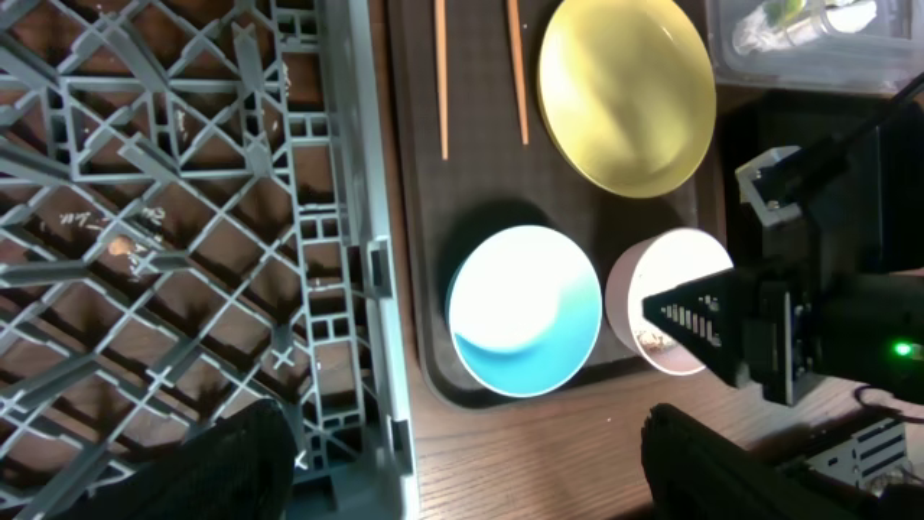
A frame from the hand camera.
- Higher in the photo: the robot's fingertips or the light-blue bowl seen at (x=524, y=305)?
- The light-blue bowl seen at (x=524, y=305) is higher in the photo.
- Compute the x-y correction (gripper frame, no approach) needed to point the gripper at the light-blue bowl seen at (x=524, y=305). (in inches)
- In gripper coordinates, pointing the fingers straight at the light-blue bowl seen at (x=524, y=305) calls for a shift of 1.9 inches to the right and 4.9 inches down.
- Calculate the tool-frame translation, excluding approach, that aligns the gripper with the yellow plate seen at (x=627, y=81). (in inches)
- The in-plane displacement from the gripper axis to the yellow plate seen at (x=627, y=81) amounts to 5.6 inches to the right and 1.3 inches up.
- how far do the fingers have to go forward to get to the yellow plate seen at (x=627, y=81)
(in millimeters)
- The yellow plate seen at (x=627, y=81) lies ahead of the gripper tips, along the gripper axis, by 367 millimeters.
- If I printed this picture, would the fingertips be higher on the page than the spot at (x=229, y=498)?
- Yes.
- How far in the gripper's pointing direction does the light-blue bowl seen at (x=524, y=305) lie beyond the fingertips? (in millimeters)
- Moving straight along its axis, the tool tip reaches the level of the light-blue bowl seen at (x=524, y=305) after 249 millimeters.
